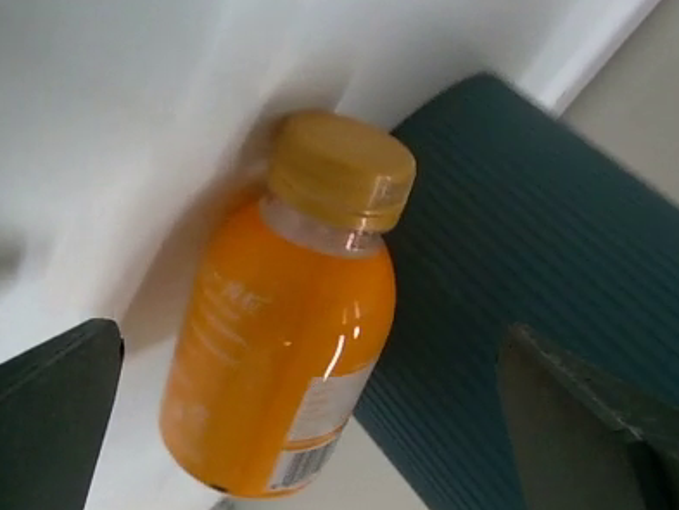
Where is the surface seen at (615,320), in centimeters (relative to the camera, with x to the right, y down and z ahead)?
(9.2, 2.2, 22.6)

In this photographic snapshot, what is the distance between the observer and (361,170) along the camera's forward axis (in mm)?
173

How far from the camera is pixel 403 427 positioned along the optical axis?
24.8 centimetres

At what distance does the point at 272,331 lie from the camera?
17.9 centimetres

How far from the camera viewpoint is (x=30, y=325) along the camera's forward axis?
0.544ft

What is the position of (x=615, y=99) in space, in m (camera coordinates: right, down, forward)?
(0.226, -0.127, 0.557)

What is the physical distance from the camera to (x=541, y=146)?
0.859ft

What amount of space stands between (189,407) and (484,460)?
0.10 meters

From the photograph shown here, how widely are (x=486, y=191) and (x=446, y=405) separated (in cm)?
7.8

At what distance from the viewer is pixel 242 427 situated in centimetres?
19.3

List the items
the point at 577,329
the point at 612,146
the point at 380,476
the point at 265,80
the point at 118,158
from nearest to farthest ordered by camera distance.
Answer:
the point at 118,158 → the point at 265,80 → the point at 577,329 → the point at 612,146 → the point at 380,476

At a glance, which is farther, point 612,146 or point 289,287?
point 612,146

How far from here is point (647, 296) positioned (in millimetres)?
229

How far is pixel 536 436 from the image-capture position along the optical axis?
0.12 m

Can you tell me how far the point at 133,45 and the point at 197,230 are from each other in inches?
3.34

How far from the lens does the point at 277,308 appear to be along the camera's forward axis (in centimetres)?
17.8

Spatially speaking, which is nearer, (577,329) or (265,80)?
(265,80)

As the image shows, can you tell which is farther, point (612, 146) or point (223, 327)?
point (612, 146)

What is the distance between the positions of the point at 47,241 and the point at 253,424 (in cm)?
8.0

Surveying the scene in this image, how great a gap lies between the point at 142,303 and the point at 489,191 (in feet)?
0.42

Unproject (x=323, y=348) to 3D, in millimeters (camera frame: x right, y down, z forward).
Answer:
(-4, 25, 183)

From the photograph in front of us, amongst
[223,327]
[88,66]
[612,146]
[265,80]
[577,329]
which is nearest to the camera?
[88,66]
